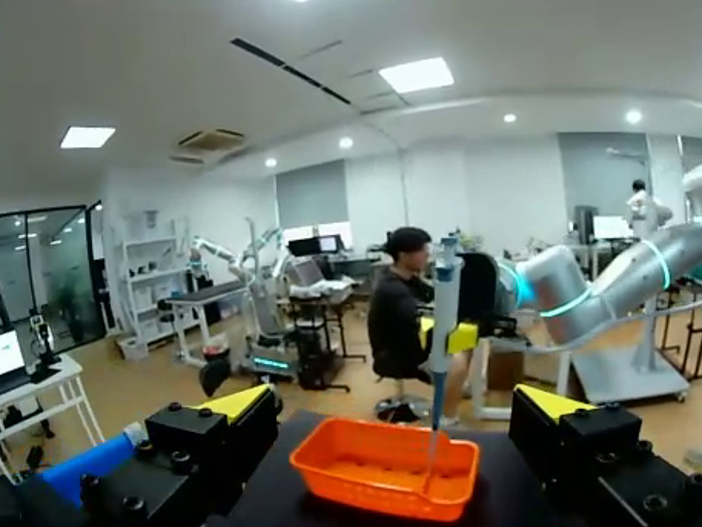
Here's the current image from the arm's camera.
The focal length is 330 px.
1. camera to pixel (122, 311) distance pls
3.83 m
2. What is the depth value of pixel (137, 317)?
3.74 m
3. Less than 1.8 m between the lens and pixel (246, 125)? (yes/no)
No
